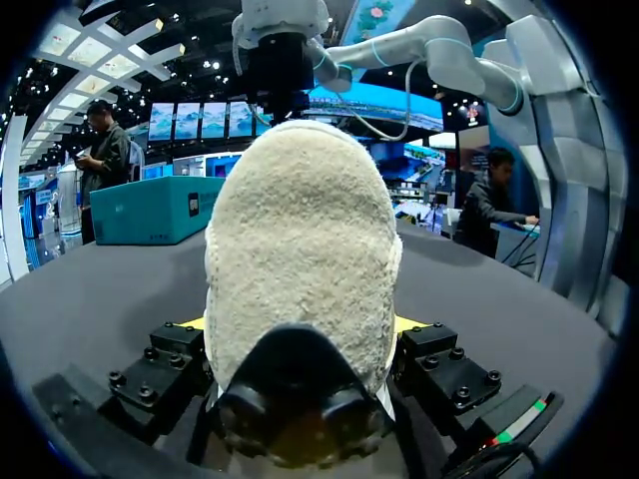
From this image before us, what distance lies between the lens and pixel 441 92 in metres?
3.08

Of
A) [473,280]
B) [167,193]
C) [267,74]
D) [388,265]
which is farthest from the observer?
[167,193]

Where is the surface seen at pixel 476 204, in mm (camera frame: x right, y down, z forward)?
(1054, -227, 1051)

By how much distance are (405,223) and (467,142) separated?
4706 millimetres

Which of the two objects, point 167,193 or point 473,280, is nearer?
point 473,280

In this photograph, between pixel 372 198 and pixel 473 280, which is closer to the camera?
pixel 372 198

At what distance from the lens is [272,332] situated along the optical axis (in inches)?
2.10

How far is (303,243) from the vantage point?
0.201 feet

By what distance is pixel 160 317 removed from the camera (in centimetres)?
14.6

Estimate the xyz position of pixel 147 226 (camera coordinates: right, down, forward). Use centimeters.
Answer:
(-34.8, -2.8, 34.2)

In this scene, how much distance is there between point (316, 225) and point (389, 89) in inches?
113.91

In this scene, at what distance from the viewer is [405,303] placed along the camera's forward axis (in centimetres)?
18.6

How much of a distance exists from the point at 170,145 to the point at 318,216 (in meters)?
5.67

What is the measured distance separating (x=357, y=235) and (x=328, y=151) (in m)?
0.03

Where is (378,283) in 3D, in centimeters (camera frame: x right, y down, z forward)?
(2.0, 1.4, 6.1)

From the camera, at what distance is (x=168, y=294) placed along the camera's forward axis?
0.19 meters

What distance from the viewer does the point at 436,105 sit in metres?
2.38

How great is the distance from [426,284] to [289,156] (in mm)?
226

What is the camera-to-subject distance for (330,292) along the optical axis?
59mm

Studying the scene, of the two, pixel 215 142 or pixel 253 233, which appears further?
pixel 215 142

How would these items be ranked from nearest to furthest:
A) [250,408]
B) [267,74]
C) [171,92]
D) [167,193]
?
[250,408] < [267,74] < [167,193] < [171,92]

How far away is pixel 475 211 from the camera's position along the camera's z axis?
41.09 inches

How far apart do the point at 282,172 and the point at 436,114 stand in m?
3.51
